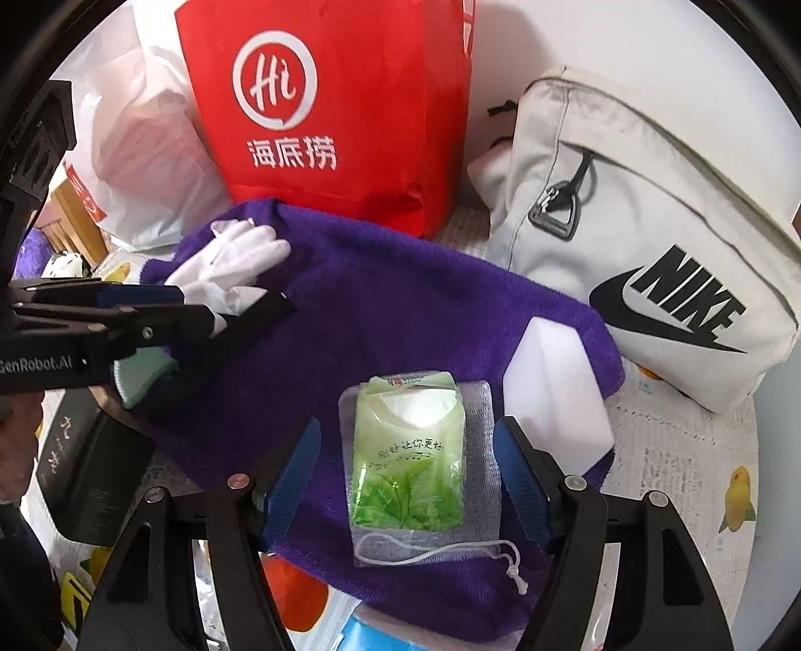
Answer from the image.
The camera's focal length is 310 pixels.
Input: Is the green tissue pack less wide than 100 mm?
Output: yes
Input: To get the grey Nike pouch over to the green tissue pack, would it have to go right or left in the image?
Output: left
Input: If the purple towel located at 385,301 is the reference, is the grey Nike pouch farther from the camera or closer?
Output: closer
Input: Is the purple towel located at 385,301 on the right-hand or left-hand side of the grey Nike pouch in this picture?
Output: left
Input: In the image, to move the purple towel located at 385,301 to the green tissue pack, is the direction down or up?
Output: down
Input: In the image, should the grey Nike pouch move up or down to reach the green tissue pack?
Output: down
